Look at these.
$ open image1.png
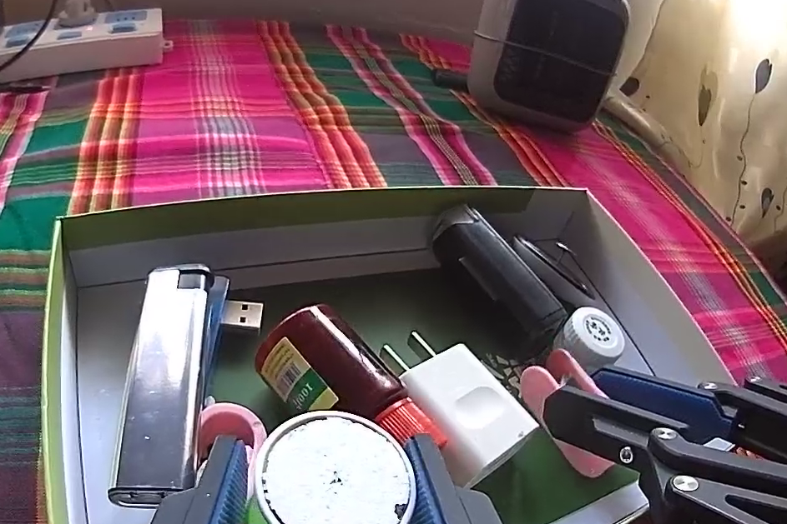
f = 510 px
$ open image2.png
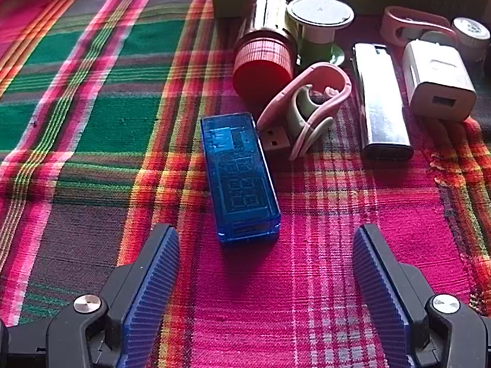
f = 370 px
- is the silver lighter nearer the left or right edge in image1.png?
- left
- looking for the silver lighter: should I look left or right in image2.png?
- right
